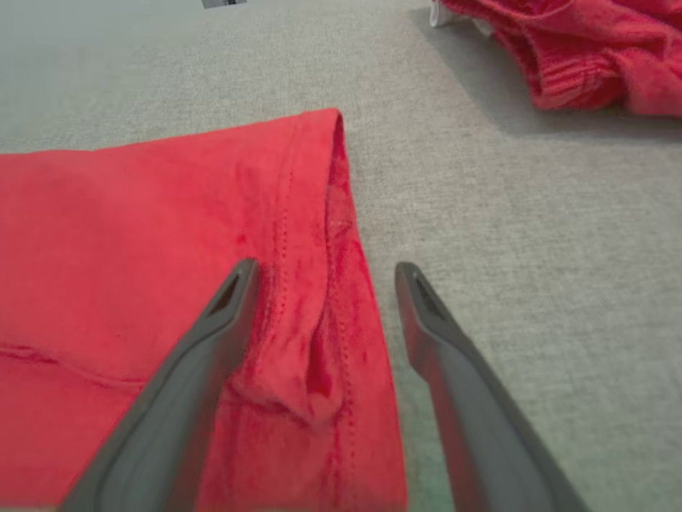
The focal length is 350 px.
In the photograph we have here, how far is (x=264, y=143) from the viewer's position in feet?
0.458

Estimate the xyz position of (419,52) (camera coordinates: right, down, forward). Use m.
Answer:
(0.044, -0.114, 0.194)

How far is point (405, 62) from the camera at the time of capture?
18.9 centimetres

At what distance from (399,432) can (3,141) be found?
25.3 centimetres

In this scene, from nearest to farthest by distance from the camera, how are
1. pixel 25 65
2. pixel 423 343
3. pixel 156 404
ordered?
pixel 156 404 → pixel 423 343 → pixel 25 65

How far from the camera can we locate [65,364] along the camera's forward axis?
103mm

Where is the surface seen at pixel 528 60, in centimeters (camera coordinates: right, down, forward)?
(8.3, -8.6, 15.3)

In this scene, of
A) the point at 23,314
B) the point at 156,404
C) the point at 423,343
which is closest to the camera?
the point at 156,404

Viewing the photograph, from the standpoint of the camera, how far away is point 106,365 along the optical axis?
3.93 inches

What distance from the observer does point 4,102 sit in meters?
0.219

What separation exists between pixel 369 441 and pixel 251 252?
2.62 inches

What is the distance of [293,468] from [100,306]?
79mm

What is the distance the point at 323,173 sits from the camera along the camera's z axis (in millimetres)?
123

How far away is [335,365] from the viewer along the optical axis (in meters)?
0.097

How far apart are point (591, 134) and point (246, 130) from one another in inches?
5.75

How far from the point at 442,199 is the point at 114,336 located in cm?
12.1

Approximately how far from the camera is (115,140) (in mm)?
171

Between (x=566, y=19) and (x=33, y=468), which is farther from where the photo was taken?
(x=566, y=19)

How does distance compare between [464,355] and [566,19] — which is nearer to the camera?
[464,355]

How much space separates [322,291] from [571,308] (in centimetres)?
7.6

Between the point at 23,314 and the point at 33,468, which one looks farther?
the point at 23,314

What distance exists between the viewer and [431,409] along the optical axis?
0.098 m

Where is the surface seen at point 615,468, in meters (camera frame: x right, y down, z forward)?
(0.068, 0.053, 0.085)
